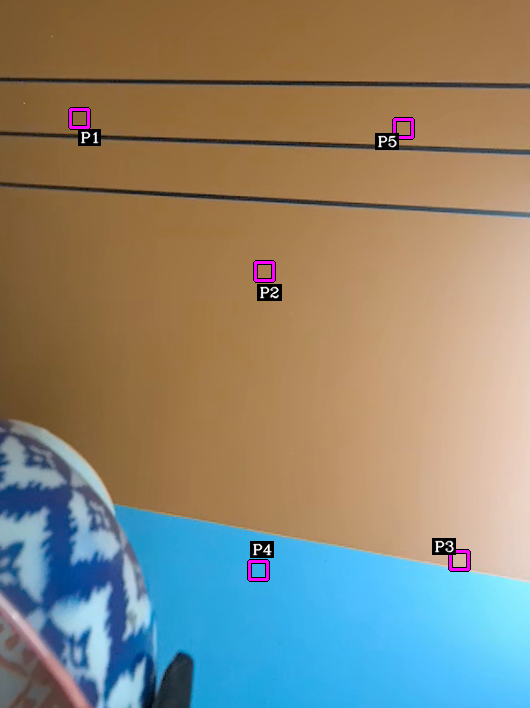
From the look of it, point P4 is 38.3cm from the camera.
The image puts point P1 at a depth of 39.8cm.
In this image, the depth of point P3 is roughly 37.1cm.
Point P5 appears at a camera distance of 37.5cm.
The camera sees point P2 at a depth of 38.4cm.
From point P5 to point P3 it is 25.2cm.
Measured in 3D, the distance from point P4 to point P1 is 31.1cm.
